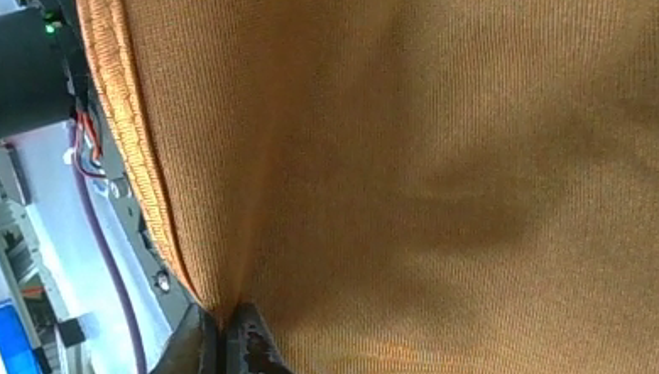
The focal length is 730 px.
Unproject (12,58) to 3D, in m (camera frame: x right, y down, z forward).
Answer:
(-0.158, -0.064, 0.350)

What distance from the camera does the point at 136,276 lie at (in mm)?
450

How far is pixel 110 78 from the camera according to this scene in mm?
123

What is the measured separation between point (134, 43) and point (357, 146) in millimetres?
53

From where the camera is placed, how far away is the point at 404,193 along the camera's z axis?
0.157 m

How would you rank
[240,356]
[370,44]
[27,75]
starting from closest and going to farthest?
[240,356] → [370,44] → [27,75]

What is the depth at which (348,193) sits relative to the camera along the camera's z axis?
0.155 m

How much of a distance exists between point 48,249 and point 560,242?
78.8 centimetres

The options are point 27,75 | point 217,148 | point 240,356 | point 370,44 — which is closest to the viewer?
point 240,356

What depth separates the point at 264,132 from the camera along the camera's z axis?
0.447ft

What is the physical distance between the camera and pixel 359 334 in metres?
0.161

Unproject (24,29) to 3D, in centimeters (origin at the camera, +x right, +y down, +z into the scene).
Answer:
(-15.5, -8.0, 35.6)

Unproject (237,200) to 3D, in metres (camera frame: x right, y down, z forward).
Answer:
(-0.017, 0.003, 0.132)

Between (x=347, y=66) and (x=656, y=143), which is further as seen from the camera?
(x=347, y=66)

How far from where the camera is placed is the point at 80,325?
770 mm

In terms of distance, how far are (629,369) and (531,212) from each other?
34 millimetres

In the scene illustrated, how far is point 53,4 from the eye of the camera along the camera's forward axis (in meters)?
0.370

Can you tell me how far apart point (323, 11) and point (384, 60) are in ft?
0.054

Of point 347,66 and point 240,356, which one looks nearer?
point 240,356

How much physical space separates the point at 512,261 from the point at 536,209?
0.012 m

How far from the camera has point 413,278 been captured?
0.523ft

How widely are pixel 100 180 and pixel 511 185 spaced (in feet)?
1.126

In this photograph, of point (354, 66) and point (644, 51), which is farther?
point (354, 66)
